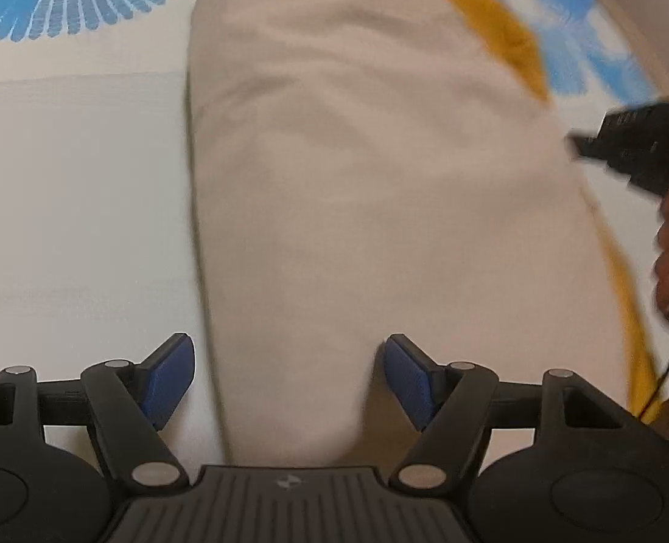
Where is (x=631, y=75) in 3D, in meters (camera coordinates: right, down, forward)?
(0.639, -0.389, 0.734)

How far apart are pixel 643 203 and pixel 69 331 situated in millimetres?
673

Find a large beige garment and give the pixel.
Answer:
(366,162)

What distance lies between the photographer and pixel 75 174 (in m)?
0.221

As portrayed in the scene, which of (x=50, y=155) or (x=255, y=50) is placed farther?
(x=50, y=155)

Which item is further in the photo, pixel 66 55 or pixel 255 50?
pixel 66 55

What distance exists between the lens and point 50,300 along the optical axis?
0.193m

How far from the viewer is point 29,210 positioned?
0.203 metres

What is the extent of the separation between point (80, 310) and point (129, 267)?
0.034 meters

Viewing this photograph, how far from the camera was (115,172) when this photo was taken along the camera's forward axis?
23.2 cm

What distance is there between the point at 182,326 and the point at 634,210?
571mm

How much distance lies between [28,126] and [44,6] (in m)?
0.125

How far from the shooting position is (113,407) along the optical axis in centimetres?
7.8

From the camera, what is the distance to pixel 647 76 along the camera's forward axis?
30.28 inches

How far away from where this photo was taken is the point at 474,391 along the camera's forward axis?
93 millimetres

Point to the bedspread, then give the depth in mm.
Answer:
(0, 191), 198 mm

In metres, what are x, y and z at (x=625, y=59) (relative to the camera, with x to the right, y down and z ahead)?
(0.653, -0.439, 0.758)

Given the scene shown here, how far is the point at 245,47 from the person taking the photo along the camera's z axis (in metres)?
0.178

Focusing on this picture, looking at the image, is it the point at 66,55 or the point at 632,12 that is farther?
the point at 632,12
